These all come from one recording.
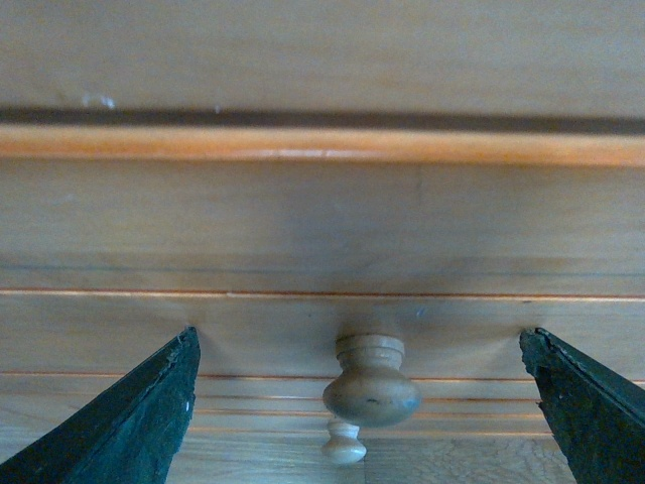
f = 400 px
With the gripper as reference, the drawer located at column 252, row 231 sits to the left.
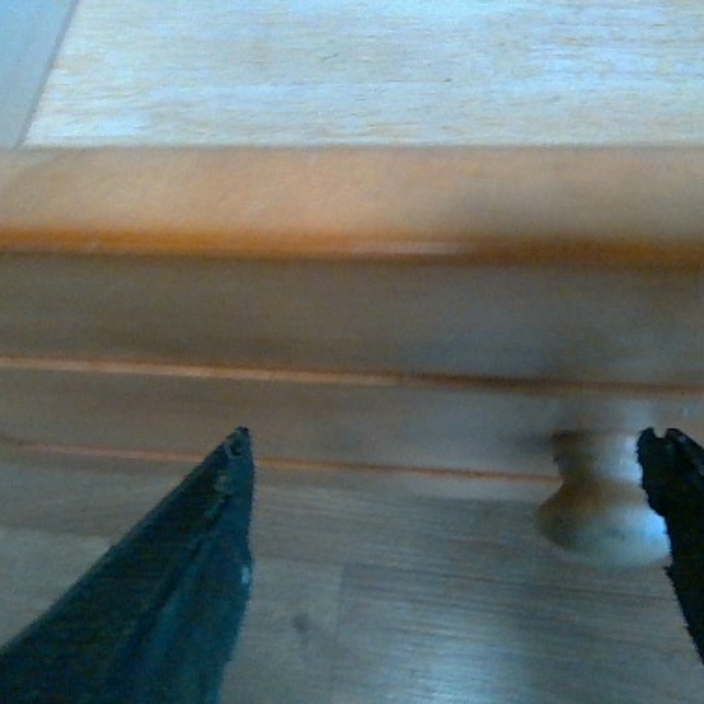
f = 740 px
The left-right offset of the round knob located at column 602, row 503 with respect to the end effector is 2.4 centimeters to the right.
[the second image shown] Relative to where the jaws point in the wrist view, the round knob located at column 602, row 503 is 1.3 centimeters down.
